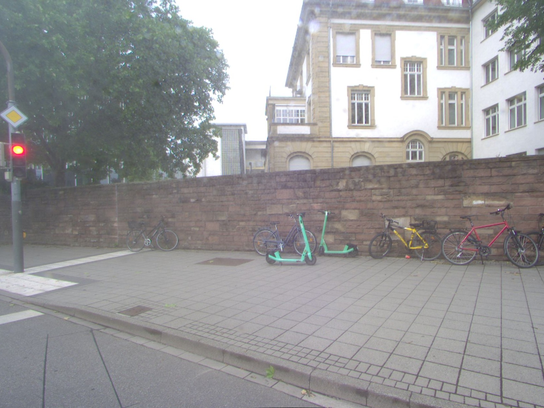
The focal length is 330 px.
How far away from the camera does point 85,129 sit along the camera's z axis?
63.4 ft

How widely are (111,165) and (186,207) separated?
8256 mm

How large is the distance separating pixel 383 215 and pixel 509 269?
2.85 m

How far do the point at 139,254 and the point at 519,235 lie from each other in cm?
996

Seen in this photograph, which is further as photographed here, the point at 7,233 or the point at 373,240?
the point at 7,233

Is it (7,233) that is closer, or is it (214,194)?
(214,194)

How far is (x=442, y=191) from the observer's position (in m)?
7.64

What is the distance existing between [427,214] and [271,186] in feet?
14.0

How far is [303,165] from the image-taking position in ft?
80.0

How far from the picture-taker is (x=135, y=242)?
445 inches

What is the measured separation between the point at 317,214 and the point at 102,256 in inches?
263

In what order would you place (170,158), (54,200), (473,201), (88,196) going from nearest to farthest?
(473,201) → (88,196) → (54,200) → (170,158)

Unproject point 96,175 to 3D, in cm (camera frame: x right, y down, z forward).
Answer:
(-981, -154, 1939)

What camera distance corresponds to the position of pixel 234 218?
10.2m

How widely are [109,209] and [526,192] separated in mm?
12913

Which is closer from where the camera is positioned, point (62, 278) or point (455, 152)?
point (62, 278)

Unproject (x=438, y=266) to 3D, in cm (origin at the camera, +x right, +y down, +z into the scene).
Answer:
(354, 128, 690)

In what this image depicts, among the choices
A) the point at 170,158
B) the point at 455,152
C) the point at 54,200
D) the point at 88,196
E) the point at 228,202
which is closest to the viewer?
the point at 228,202

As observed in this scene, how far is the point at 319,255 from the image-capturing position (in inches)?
343

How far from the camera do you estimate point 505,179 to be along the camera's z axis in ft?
23.3

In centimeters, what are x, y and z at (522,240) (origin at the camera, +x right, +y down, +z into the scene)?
(515, 71, 656)

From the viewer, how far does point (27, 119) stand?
29.5 feet

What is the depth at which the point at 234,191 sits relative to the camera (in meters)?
10.2
